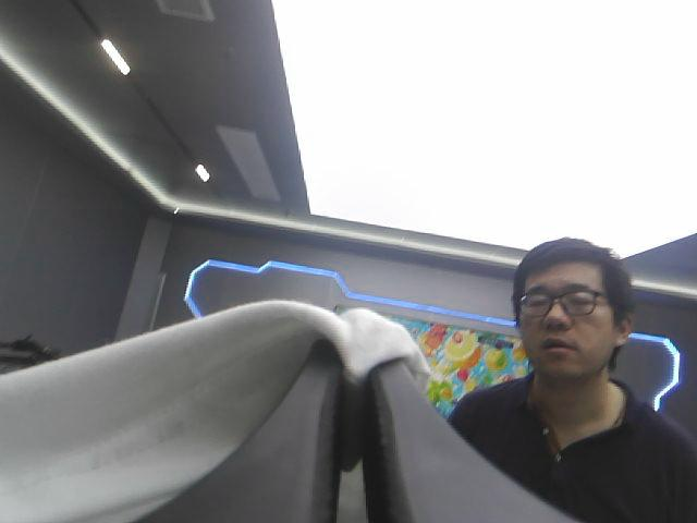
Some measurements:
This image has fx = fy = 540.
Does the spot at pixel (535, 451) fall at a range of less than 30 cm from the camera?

No

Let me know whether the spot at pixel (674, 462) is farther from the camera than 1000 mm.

No

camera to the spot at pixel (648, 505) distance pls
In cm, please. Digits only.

68.7

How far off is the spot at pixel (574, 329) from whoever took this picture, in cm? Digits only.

74.5

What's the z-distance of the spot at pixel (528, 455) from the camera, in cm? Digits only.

82.1

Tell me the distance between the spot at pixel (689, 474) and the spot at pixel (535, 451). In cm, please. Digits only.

20.0

